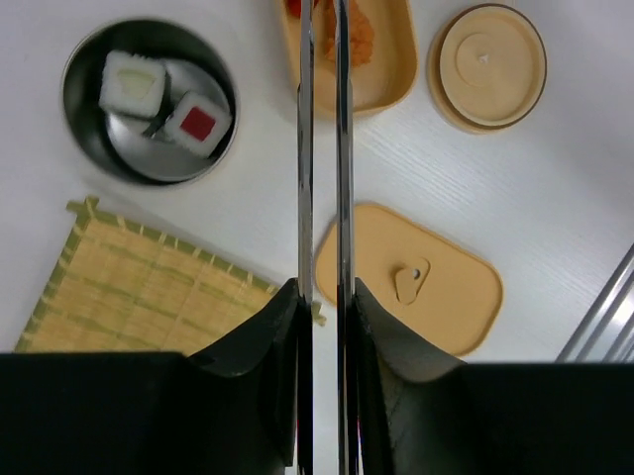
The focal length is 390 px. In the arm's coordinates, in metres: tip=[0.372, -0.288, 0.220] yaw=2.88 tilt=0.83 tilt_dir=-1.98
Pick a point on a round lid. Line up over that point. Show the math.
Round lid: at (491, 49)
Going straight down, the gripper lands at: (292, 247)
Gap right in the picture ≈ 0.182 m
Gap up in the picture ≈ 0.180 m
Picture right, in the arm's axes = (cos(yaw), sin(yaw)) = (cos(2.88), sin(2.88)) = (-0.966, 0.259)
Picture up, in the arm's axes = (-sin(yaw), cos(yaw)) = (-0.259, -0.966)
Move = gap right * picture right + gap up * picture up = 0.182 * (-0.966, 0.259) + 0.180 * (-0.259, -0.966) = (-0.222, -0.127) m
Target = tip + move = (0.372, -0.288) + (-0.222, -0.127) = (0.150, -0.415) m
Length of the move = sqrt((-0.222)^2 + (-0.127)^2) = 0.256 m
Lined up to begin with (within 0.02 m)? 0.256 >= 0.02, so no
